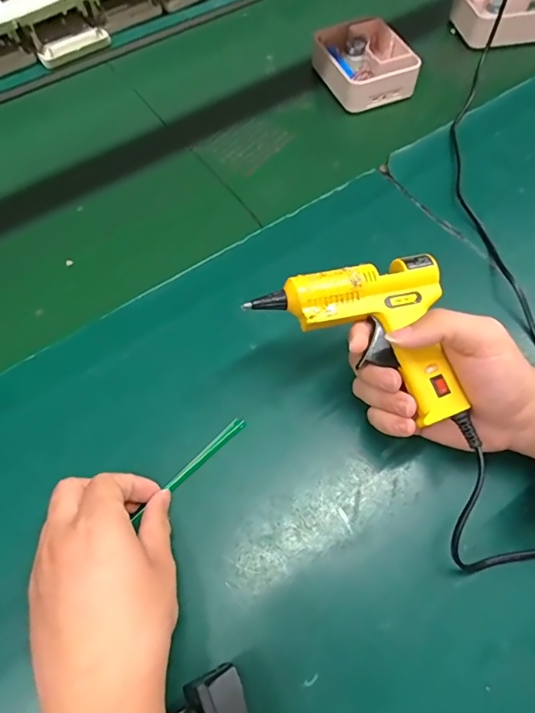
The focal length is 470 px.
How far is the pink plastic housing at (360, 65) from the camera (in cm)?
60.5
